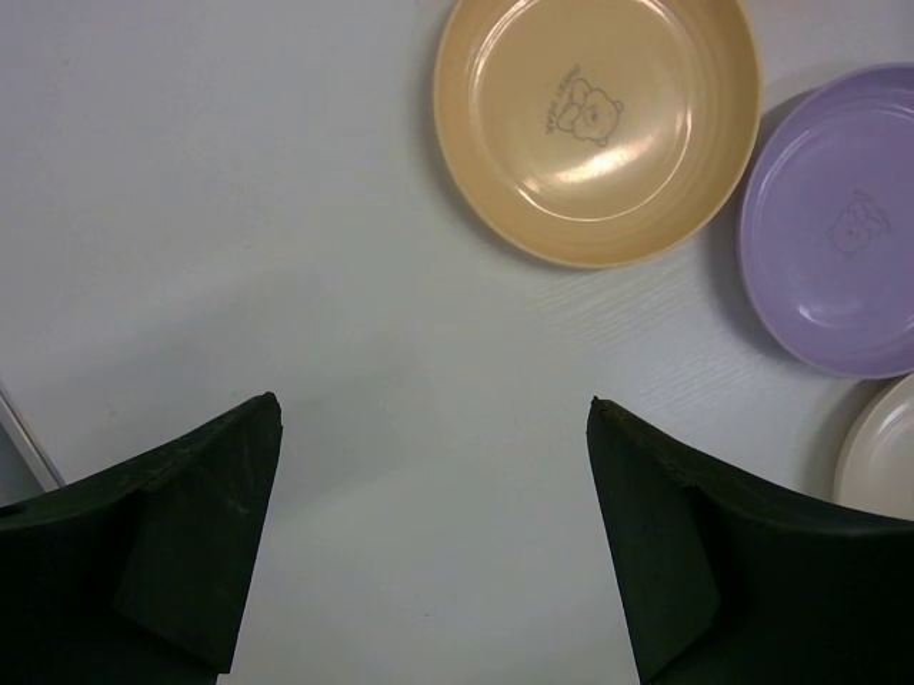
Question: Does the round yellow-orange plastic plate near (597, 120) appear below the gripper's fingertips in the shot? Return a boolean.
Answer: false

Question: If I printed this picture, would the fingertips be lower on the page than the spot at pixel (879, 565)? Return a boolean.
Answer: false

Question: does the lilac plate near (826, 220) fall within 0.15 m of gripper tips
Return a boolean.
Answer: false

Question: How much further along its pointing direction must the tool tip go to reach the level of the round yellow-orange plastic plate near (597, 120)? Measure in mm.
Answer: about 249 mm

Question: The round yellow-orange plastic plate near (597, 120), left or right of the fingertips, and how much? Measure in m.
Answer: right by 0.09 m

